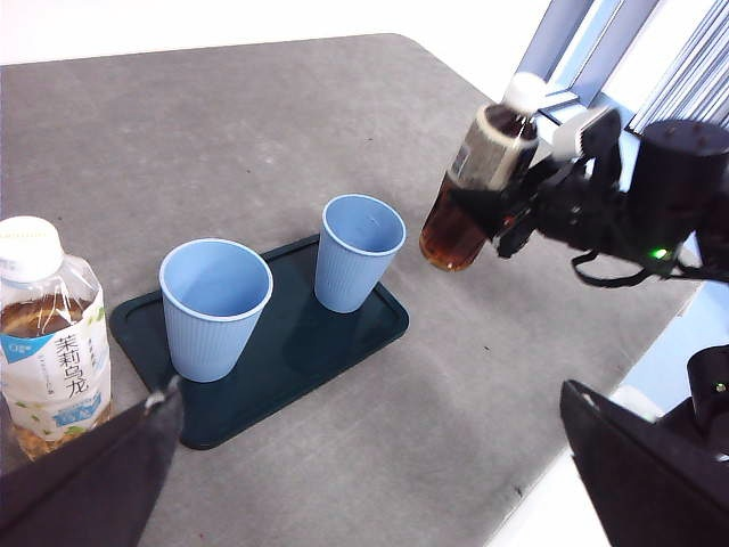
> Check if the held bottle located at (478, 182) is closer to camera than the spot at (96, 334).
No
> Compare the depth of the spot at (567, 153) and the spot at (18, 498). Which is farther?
spot at (567, 153)
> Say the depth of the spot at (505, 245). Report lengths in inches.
20.5
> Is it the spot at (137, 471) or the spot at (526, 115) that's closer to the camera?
spot at (137, 471)
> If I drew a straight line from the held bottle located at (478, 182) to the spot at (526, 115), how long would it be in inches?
3.0
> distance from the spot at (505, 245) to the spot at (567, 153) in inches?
4.5
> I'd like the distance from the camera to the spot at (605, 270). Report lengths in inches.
30.4
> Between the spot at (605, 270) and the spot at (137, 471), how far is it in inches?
30.5
